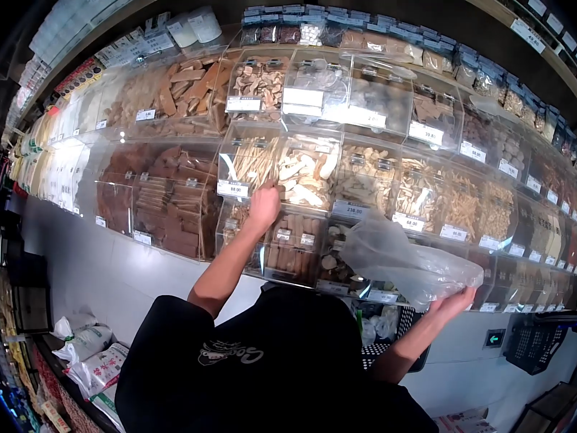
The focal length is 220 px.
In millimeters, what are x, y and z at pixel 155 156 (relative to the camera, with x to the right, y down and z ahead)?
(-516, -239, 727)

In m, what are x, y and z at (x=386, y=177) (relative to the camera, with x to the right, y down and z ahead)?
(0.281, -0.114, 0.587)

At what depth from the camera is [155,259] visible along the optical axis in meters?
1.653

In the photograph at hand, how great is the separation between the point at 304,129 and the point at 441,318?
1.935ft

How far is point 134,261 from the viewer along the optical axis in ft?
5.400

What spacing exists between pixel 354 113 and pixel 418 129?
176 millimetres

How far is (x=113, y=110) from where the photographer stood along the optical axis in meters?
0.674

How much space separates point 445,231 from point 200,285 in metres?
0.654

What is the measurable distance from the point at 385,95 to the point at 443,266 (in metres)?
0.447

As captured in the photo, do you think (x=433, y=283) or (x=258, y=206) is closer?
(x=433, y=283)

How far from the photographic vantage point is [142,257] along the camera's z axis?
5.484 feet

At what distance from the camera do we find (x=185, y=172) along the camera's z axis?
70.5cm

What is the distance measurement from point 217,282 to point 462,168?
0.746 metres

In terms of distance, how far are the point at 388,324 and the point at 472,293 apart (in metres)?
0.882

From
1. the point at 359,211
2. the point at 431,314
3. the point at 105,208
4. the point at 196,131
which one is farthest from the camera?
the point at 105,208

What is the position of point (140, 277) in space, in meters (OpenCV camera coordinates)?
(-1.402, 0.551, 1.691)

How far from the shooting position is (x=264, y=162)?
65.9 cm

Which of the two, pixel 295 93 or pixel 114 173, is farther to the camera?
pixel 114 173

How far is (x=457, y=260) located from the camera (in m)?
0.315

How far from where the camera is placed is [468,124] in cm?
47.2

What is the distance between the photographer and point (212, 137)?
66.2cm

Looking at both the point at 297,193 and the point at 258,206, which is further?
the point at 297,193

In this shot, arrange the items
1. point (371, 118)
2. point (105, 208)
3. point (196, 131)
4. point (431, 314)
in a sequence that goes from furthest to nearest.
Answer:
point (105, 208), point (196, 131), point (371, 118), point (431, 314)
